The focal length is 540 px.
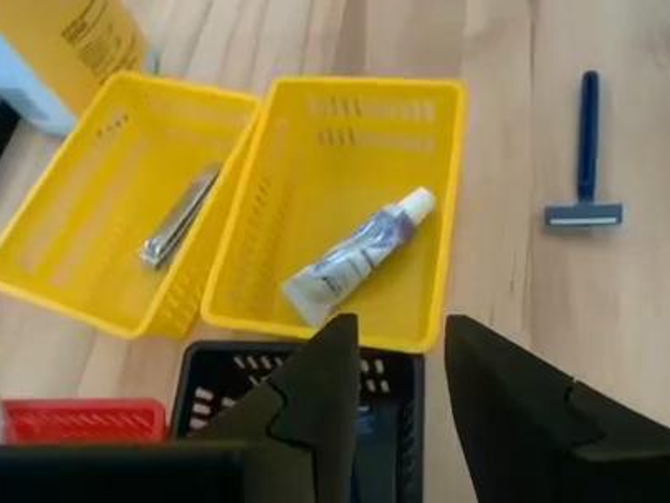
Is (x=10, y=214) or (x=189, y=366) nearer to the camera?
(x=189, y=366)

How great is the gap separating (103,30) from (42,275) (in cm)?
16.7

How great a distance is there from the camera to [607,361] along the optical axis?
266 mm

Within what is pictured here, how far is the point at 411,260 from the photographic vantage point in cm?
30.8

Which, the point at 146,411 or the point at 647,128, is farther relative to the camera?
the point at 647,128

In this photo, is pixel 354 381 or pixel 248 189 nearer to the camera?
pixel 354 381

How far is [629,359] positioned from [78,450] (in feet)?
0.934

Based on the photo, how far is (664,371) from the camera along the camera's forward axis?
258 mm

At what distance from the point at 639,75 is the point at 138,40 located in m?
0.350

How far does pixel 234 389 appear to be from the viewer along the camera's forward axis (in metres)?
0.276

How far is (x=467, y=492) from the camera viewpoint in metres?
0.254

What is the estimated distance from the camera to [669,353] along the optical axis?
26.1 cm

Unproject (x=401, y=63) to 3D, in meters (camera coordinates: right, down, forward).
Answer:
(0.047, -0.134, 0.378)

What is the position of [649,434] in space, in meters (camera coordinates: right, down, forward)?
(0.036, 0.021, 0.059)

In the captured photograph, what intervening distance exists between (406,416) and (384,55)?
0.257 m

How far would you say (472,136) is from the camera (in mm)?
340

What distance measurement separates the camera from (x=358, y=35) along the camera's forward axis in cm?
39.8
